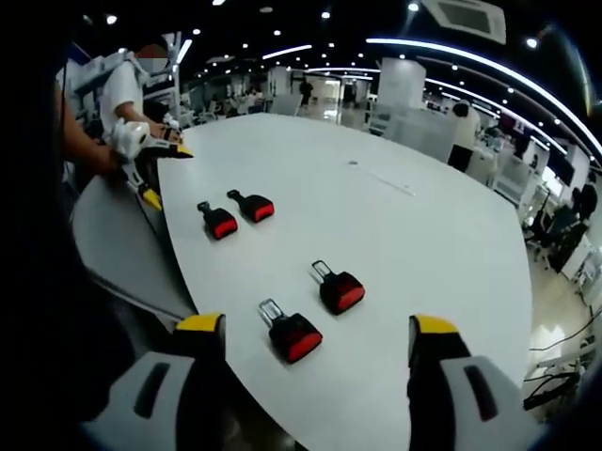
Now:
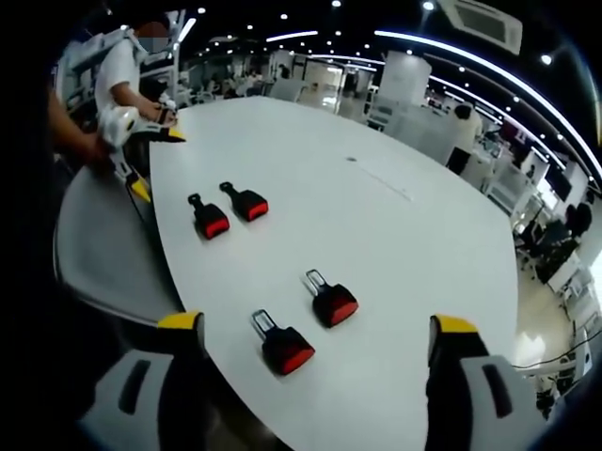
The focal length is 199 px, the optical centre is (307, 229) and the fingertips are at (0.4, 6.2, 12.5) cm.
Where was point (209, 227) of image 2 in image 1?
[218, 229]
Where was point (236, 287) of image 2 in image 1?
[244, 280]
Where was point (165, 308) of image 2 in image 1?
[175, 301]
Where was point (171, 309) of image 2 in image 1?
[181, 304]
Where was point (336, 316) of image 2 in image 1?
[343, 301]
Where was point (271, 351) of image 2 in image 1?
[278, 339]
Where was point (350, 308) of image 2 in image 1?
[357, 294]
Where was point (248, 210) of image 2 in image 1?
[255, 212]
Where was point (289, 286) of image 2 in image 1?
[295, 277]
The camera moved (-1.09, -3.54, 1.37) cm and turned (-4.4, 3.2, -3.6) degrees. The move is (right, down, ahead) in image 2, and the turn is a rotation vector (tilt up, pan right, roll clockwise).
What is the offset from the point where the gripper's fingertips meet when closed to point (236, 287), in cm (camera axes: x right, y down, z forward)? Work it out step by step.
Same point in image 1: (244, 280)
Lens distortion: small
With the camera's turn undone = (244, 280) rotated by (4.4, -3.2, 3.6) degrees = (230, 260)
Parallax in y = 260 − 287 = -27 px
Pixels from centre = 260 − 229 = 31 px
Depth = (focal length × move down − pixels from centre × move ahead) / parallax = (199 × (-3.54) − 31 × 1.37) / (-27) = (-704.46 − 42.47) / (-27) = -746.93 / (-27) = 27.7 cm
Right of the camera ≈ -10.6 cm
Down from the camera ≈ 8.6 cm
From the fingertips = (right, down, depth) − fingertips = (-10.6, 8.6, 27.7) − (0.4, 6.2, 12.5) = (-11.0, 2.4, 15.2) cm
Between the fingers? no
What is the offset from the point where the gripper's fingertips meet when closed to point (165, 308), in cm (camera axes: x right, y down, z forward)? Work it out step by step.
Same point in image 1: (175, 301)
Lens distortion: too large to triangulate
Depth by eye ≈ 20.6 cm
Right of the camera ≈ -19.6 cm
Down from the camera ≈ 10.9 cm
From the fingertips = (right, down, depth) − fingertips = (-19.6, 10.9, 20.6) − (0.4, 6.2, 12.5) = (-20.0, 4.7, 8.1) cm
Between the fingers? no
